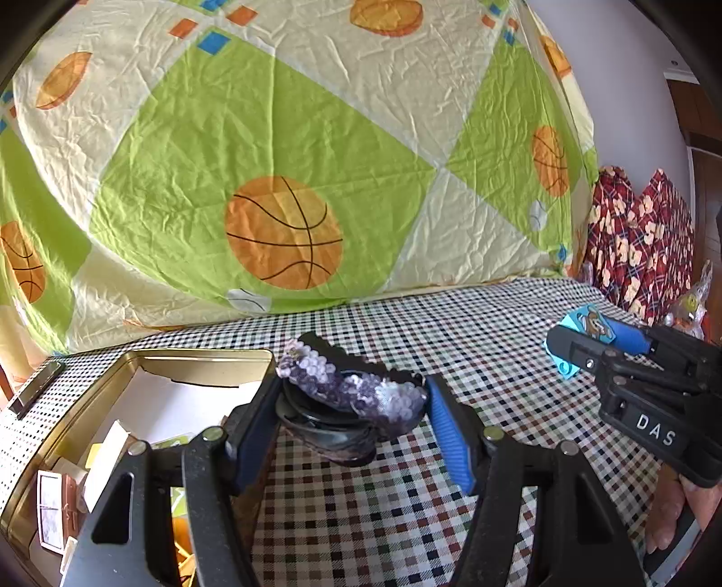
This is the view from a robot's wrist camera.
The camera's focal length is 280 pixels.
Tell me which of the open gold tin seen at [136, 361] and the basketball-print sheet seen at [280, 181] is more distant from the lens. Answer: basketball-print sheet
Between the spot at [458, 288] and the checked tablecloth seen at [451, 325], how far is it? Give it in inches. A rough figure will do. Answer: 5
From where this photo was taken, how far away is the spot at [194, 360]? Give it in inches. A rough figure will do. Answer: 10
Pick the nearer of the checked tablecloth seen at [451, 325] and the spot at [458, 288]. Answer: checked tablecloth seen at [451, 325]
Which sits further from the lens, the spot at [362, 493] or the spot at [169, 353]? Answer: spot at [169, 353]
Estimate, in the real 3D scene, the distance from the open gold tin seen at [136, 361] to the basketball-print sheet seen at [280, 181]. Give it in inches. A rough figure will do. Answer: 11
Need the farther of the spot at [479, 428] and the spot at [354, 314] from the camera. Answer: spot at [354, 314]
